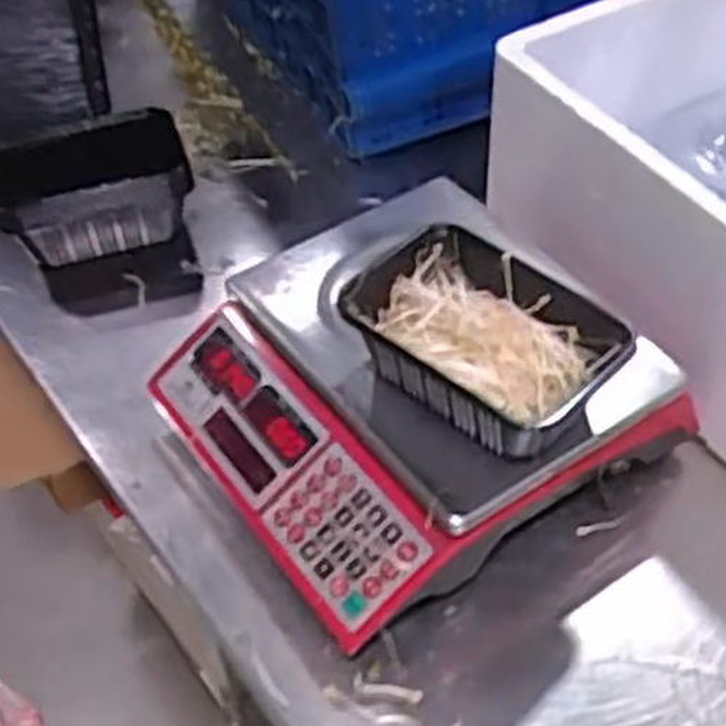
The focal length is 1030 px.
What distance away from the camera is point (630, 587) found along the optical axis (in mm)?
725

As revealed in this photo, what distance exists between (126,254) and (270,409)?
1.011 feet

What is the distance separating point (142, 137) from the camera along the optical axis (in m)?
0.979

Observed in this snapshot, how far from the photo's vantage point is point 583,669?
693 millimetres

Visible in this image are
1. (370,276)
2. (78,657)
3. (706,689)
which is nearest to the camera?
(706,689)

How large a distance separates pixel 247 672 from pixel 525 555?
8.87 inches

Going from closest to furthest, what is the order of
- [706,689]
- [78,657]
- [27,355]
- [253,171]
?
[706,689], [27,355], [253,171], [78,657]

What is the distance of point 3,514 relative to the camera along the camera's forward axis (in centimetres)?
177.8

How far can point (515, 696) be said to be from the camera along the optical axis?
68.5 cm

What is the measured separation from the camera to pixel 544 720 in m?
0.665

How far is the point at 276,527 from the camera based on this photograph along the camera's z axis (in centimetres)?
73.3

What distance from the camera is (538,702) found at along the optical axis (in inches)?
26.60

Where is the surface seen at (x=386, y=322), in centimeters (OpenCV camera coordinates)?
(1.7, -2.8, 72.3)

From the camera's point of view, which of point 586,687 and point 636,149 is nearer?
point 586,687

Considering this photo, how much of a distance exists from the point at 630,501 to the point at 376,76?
1.650 feet

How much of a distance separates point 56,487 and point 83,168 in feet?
1.495

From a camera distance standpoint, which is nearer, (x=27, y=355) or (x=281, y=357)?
(x=281, y=357)

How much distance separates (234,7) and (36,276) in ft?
1.593

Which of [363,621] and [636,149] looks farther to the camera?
[636,149]

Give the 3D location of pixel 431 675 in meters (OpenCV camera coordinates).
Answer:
(0.048, 0.218, 0.702)

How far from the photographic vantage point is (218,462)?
0.789 m

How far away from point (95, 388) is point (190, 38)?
1.840ft

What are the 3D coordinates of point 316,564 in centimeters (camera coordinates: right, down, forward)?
(-3.2, 14.0, 70.5)
